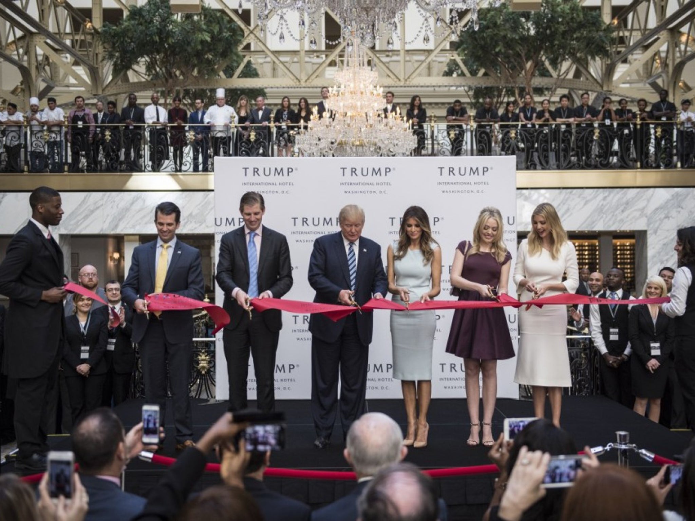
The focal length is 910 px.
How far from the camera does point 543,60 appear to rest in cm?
1939

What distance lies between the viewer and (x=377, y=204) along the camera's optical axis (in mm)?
8188

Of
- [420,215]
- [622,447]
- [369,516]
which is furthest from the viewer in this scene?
[420,215]

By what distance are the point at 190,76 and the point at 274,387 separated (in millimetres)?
12853

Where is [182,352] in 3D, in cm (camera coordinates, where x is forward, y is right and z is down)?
(595, -109, 61)

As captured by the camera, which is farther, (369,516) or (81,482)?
(81,482)

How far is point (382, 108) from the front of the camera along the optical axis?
595 inches

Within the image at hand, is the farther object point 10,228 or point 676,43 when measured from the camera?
point 676,43

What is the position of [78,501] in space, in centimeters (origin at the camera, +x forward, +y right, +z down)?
(271, -80, 72)

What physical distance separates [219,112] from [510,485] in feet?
44.9

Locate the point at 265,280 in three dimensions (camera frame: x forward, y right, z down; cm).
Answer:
(627, -57, 14)

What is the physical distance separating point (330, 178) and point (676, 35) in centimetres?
1362

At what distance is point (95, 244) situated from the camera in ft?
66.8

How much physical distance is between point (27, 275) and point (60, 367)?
261cm

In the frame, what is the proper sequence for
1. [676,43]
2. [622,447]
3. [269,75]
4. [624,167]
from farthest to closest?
[269,75] → [676,43] → [624,167] → [622,447]

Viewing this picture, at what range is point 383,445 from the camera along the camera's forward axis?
10.2 feet

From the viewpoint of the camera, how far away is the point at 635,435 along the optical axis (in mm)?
6605

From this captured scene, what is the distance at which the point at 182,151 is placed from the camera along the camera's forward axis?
51.3ft

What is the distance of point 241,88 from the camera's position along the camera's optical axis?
834 inches

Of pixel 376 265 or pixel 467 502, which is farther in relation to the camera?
pixel 376 265

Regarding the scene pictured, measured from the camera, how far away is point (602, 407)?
8.03 metres

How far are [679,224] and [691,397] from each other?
30.0 ft

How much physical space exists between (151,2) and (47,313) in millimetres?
12927
